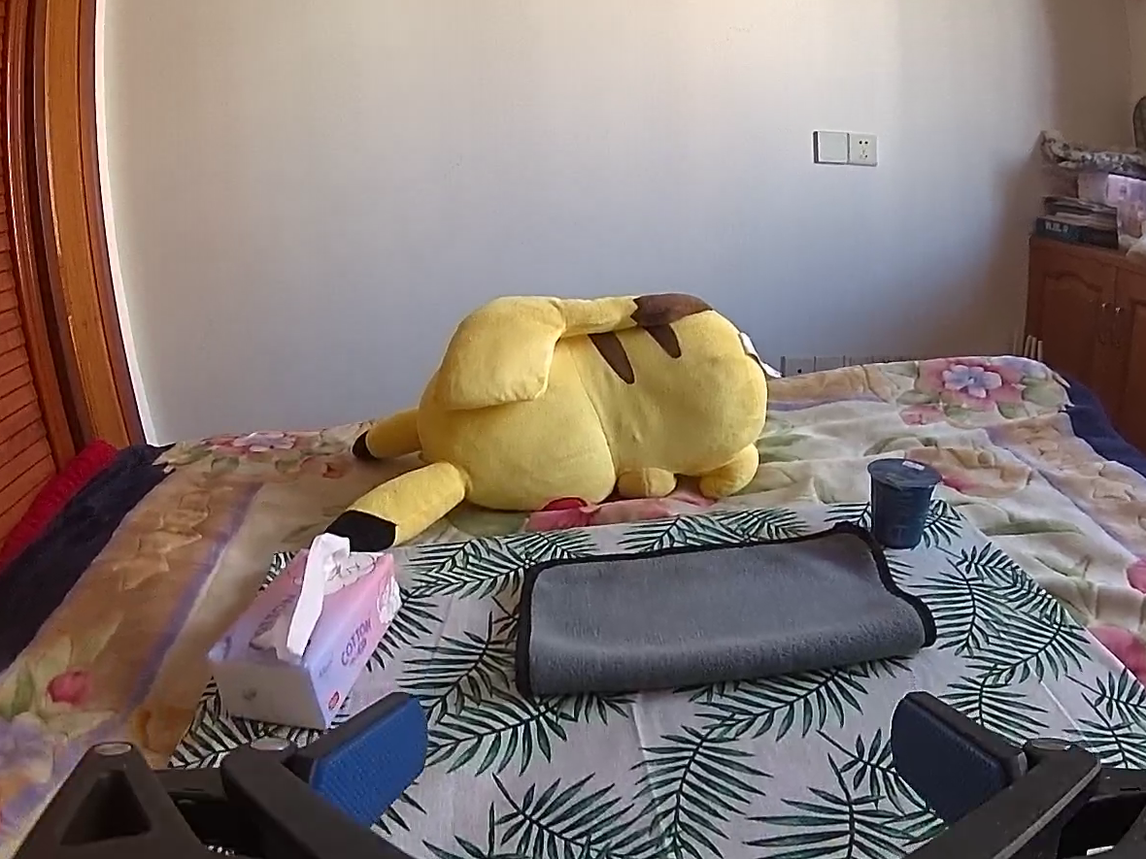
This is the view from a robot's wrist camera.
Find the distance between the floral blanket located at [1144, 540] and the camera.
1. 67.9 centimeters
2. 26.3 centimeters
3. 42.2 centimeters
1

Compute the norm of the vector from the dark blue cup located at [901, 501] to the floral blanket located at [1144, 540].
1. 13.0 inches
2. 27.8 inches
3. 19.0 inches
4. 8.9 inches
1

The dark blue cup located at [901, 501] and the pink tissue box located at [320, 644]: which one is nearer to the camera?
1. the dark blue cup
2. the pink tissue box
2

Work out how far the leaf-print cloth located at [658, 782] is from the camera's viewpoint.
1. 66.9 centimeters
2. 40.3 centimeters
2

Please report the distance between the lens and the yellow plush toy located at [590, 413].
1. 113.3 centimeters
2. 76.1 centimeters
2

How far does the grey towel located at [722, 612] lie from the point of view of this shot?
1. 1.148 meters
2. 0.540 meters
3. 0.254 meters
2

